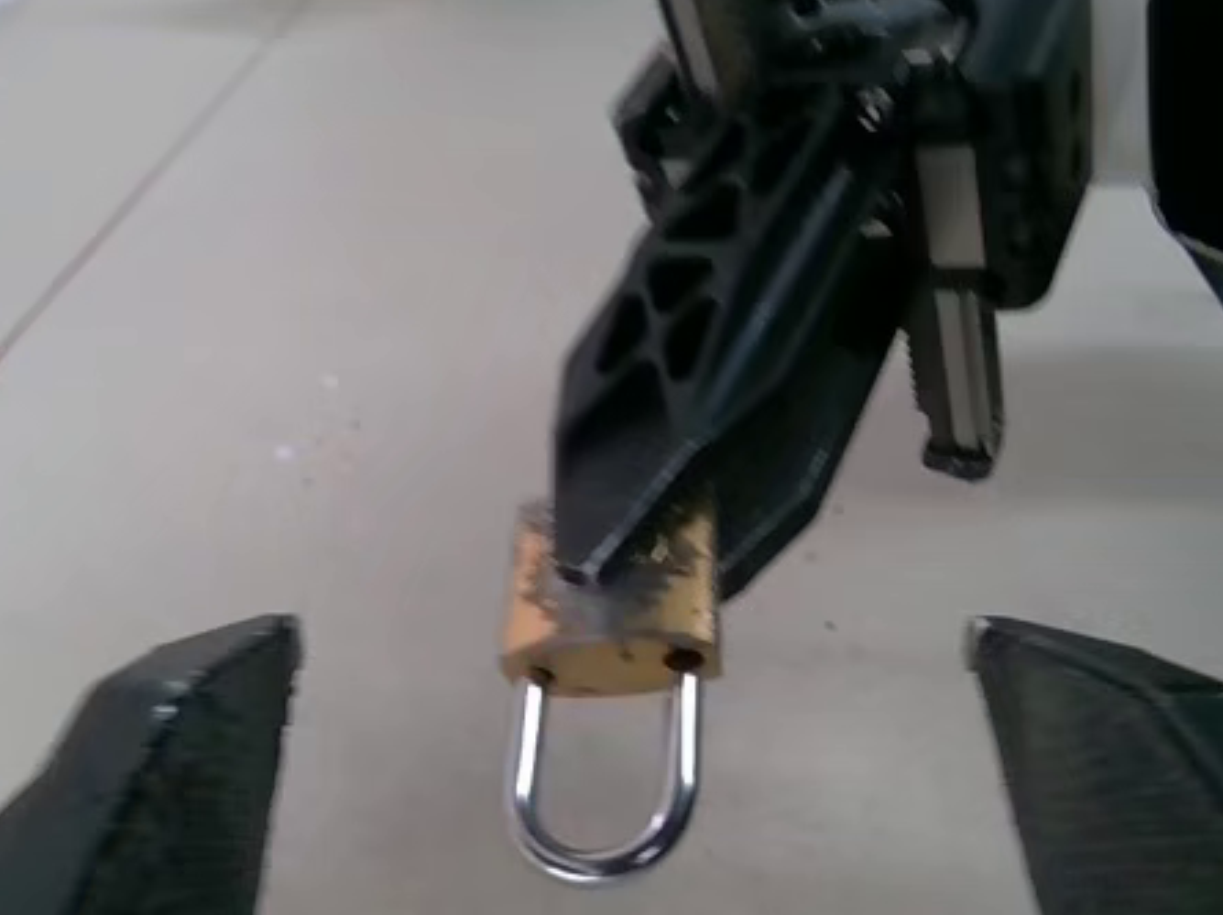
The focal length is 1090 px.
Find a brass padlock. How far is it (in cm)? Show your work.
Position in the image: (636, 633)
Opposite edges: (519, 692), (700, 698)
Apparent size = √((700 - 519)² + (698 - 692)²) = 181 px
True size ≈ 1.9 cm
Depth = focal length · true size / apparent size = 1090 · 1.9 / 181 = 11.4 cm
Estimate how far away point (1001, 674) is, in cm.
9.8
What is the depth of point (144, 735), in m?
0.070
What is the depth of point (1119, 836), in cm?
7.7
